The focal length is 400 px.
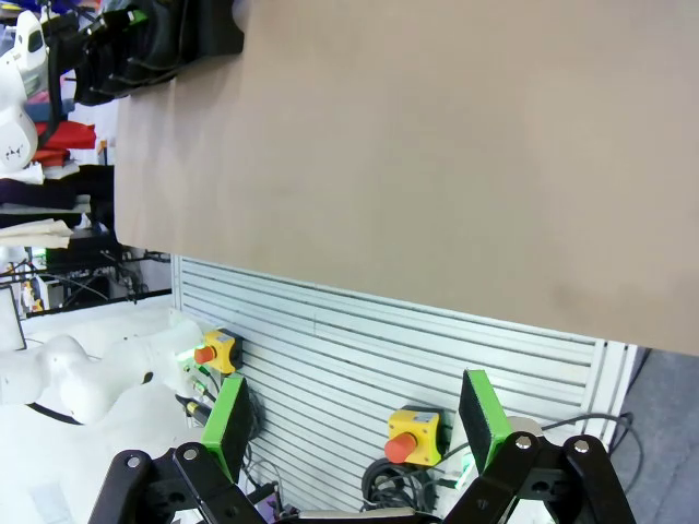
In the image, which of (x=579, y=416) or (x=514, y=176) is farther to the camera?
(x=579, y=416)

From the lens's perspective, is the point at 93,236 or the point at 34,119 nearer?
the point at 34,119

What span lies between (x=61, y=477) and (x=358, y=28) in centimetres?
226.2

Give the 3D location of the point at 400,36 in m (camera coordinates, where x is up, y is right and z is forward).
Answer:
(0.273, 0.057, 0.410)

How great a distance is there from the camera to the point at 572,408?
469mm

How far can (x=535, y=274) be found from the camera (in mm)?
366

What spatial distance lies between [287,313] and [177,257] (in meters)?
0.431

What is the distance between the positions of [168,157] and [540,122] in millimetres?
677

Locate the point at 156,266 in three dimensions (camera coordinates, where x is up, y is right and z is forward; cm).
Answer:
(0.9, -150.6, 281.0)

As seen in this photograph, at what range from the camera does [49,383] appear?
65.4 centimetres

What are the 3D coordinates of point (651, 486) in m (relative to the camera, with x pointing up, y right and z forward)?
(-0.759, 1.042, 0.937)

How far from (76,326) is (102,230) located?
2.470 metres

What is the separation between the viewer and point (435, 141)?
0.409 m

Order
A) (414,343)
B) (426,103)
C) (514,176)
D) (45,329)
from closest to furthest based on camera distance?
(514,176) < (426,103) < (414,343) < (45,329)

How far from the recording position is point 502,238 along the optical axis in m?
0.381

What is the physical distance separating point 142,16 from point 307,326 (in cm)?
62.5

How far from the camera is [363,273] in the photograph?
0.486m

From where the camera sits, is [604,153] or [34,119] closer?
[604,153]

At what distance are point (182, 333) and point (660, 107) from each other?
39.61 inches

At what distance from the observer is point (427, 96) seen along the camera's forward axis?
0.405m

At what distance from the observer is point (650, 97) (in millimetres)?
270

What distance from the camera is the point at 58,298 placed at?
9.603 ft

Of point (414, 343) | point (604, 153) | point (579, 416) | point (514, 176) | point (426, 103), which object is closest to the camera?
point (604, 153)
